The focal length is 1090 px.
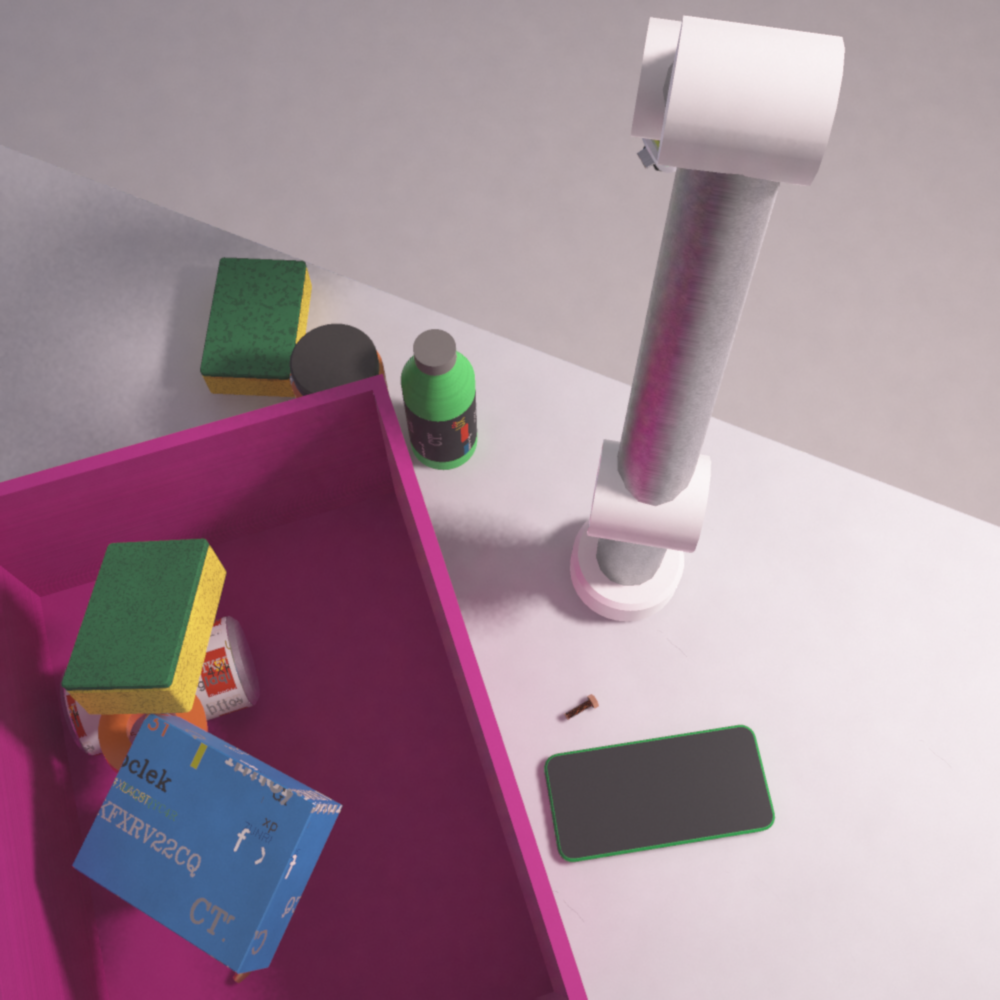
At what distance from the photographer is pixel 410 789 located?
773mm

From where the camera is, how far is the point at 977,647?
818mm

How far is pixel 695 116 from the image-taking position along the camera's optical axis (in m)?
0.464

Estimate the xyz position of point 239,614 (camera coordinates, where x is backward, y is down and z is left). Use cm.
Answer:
(-82.4, 8.7, 19.7)

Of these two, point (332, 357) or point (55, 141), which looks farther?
point (55, 141)

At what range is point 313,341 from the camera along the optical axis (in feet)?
2.611

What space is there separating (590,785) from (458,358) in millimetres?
317

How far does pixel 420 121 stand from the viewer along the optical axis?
1.917 metres

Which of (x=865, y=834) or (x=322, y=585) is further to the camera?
(x=322, y=585)

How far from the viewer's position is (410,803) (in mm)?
770

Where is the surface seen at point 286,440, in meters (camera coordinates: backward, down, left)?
(-0.733, -0.040, 0.144)

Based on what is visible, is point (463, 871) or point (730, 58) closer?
point (730, 58)

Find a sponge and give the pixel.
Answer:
[255,326]

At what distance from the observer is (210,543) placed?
840mm

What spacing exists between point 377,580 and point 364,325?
23.1cm

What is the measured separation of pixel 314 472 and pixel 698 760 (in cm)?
34.5

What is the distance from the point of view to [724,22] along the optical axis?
0.472 meters

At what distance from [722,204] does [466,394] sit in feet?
1.033
